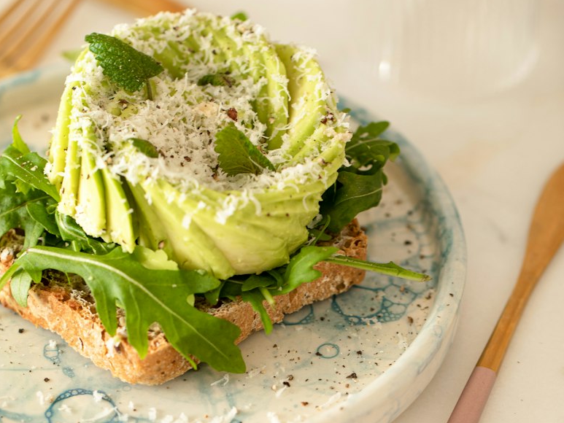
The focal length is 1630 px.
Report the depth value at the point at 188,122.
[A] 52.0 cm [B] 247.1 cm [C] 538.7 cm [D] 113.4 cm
[A] 52.0 cm
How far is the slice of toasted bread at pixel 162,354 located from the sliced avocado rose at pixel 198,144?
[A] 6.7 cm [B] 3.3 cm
[A] 6.7 cm
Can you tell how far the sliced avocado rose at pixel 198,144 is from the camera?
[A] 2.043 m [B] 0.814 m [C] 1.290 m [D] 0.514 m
[D] 0.514 m
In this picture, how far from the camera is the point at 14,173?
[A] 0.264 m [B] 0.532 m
[B] 0.532 m
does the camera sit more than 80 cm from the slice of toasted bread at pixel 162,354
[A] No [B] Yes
[A] No
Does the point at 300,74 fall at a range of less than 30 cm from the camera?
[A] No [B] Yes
[A] No
